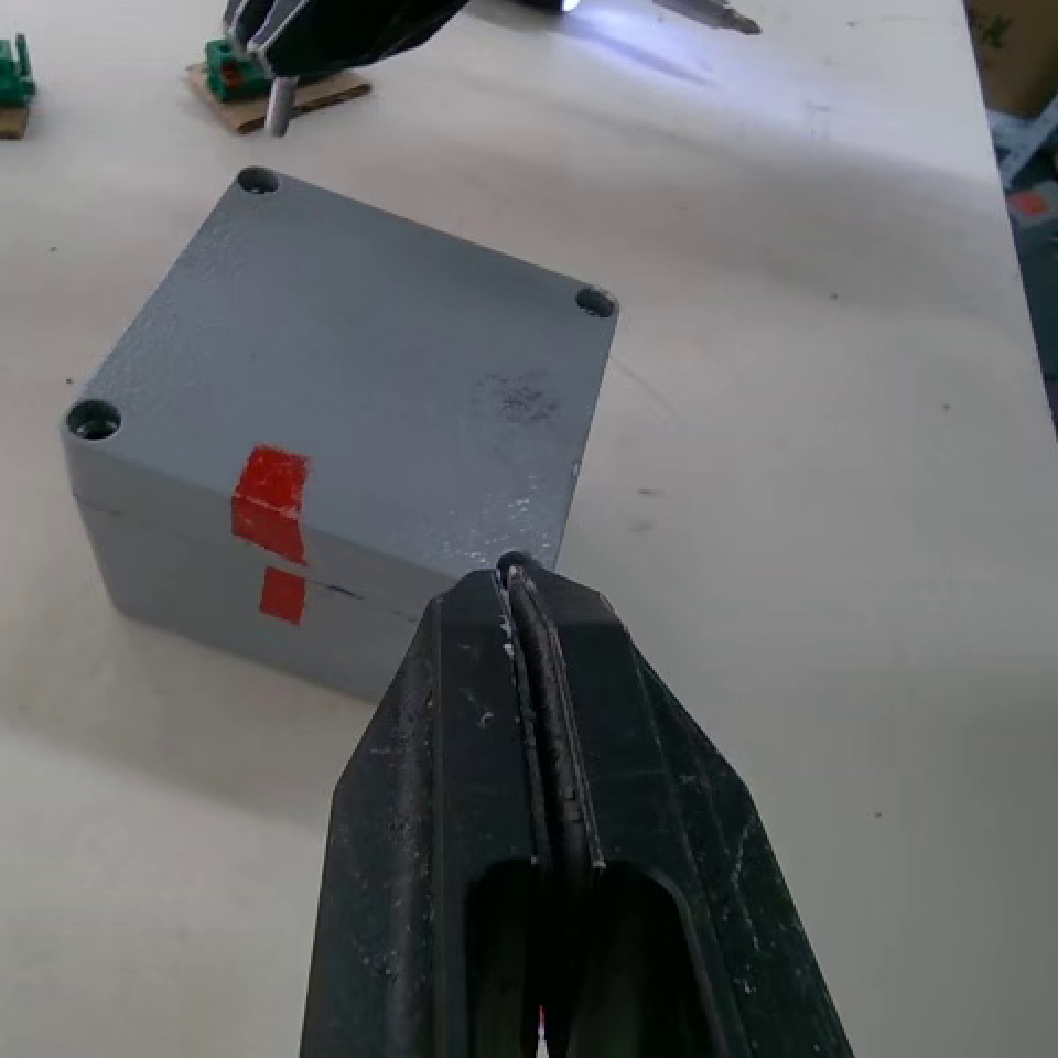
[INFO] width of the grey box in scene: 76 mm
